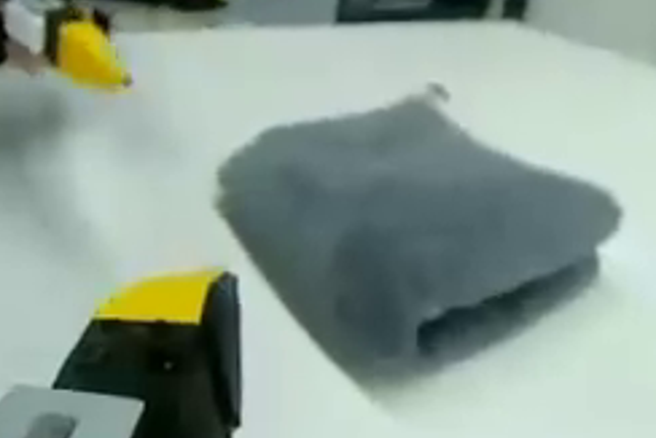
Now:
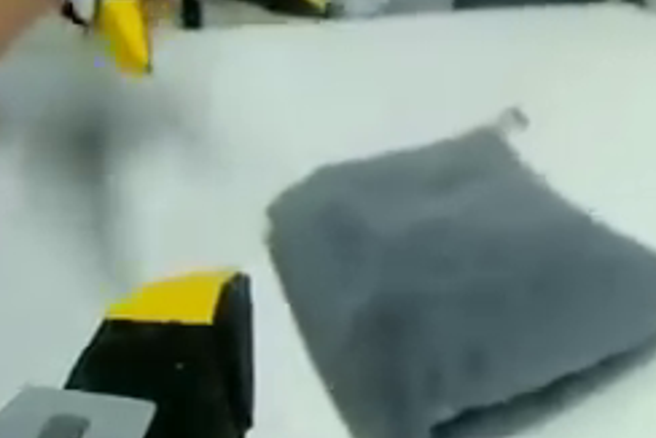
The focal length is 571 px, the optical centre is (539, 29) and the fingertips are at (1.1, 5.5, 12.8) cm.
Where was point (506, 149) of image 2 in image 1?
[437, 114]
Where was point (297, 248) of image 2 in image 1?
[253, 205]
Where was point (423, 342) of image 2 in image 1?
[403, 252]
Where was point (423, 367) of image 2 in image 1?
[406, 271]
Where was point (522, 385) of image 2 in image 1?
[497, 288]
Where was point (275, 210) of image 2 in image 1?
[225, 175]
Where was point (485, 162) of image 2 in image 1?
[419, 126]
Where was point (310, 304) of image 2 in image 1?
[275, 247]
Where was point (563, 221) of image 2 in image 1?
[501, 169]
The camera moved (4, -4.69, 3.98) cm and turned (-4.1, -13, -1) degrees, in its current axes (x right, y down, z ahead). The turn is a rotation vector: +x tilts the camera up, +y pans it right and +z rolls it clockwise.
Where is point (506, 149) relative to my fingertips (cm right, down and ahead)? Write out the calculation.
Match in image 1: (437, 114)
Lens distortion: small
With the camera's turn undone = (437, 114) rotated by (4.1, 13, 1) degrees = (567, 71)
Shift in y = 71 - 149 = -78 px
Pixels from centre = 71 - 29 = 42 px
Depth = (focal length * move down - pixels from centre * move ahead) / shift = (571 * (-4.69) - 42 * 3.98) / (-78) = (-2677.99 - 167.16) / (-78) = -2845.15 / (-78) = 36.5 cm
Right of the camera: about -2.2 cm
Down from the camera: about 7.8 cm
From the fingertips = (right, down, depth) - fingertips = (-2.2, 7.8, 36.5) - (1.1, 5.5, 12.8) = (-3.3, 2.3, 23.7) cm
Would closing now pinch that exact spot? no
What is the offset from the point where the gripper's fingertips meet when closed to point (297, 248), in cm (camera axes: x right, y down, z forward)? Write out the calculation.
Match in image 1: (253, 205)
Lens distortion: large, but it has little effect on this depth
With the camera's turn undone = (253, 205) rotated by (4.1, 13, 1) degrees = (402, 146)
Shift in x = 402 - 297 = 105 px
Pixels from centre = 402 - 539 = -137 px
Depth = (focal length * move right - pixels from centre * move ahead) / shift = (571 * 4 - (-137) * 3.98) / 105 = (2284 - (-545.26)) / 105 = 2829.26 / 105 = 26.9 cm
Right of the camera: about -13.0 cm
Down from the camera: about 11.7 cm
From the fingertips = (right, down, depth) - fingertips = (-13.0, 11.7, 26.9) - (1.1, 5.5, 12.8) = (-14.1, 6.2, 14.1) cm
Would closing now pinch that exact spot? no
